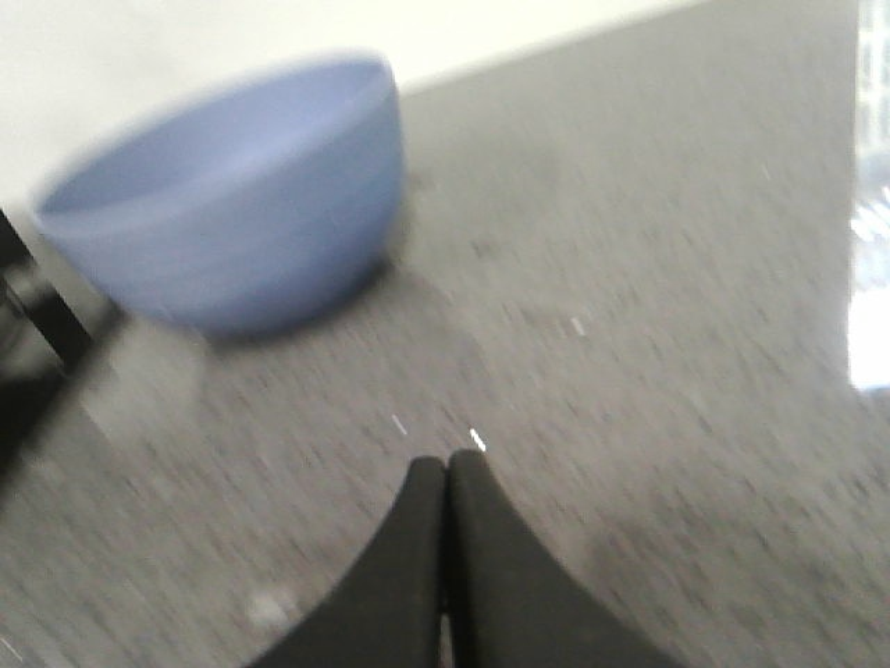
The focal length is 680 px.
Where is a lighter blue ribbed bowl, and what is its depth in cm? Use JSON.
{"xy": [238, 208], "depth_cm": 21.2}
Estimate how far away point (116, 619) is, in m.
0.183
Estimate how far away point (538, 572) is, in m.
0.077
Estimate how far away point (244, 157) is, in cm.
36.3
